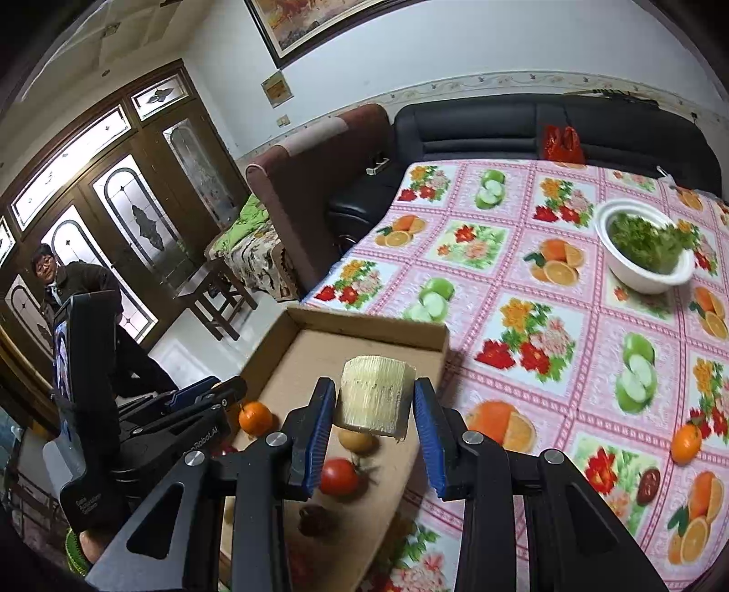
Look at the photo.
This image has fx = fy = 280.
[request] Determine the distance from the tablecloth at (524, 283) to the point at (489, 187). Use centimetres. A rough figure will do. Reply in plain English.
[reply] ~20 centimetres
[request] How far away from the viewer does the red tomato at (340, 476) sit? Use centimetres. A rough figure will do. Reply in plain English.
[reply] Somewhere near 19 centimetres.
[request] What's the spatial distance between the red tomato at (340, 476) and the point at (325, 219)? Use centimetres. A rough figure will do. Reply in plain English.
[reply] The distance is about 137 centimetres.
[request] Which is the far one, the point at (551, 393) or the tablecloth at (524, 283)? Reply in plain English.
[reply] The tablecloth at (524, 283), it's more distant.
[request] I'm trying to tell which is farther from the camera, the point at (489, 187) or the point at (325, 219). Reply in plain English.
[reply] It's the point at (325, 219).
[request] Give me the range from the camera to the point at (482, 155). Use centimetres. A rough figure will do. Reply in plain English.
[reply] Somewhere near 114 centimetres.
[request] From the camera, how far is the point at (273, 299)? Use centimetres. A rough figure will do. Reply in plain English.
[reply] Maybe 197 centimetres.
